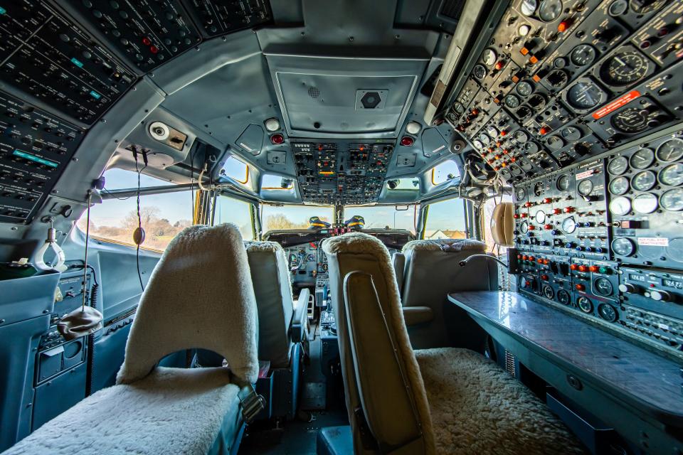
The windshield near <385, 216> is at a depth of 227.3 cm.
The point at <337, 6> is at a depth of 74.6 cm.
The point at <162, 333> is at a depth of 52.9 cm.
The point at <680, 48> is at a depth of 48.4 cm.
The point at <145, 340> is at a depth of 52.5 cm.
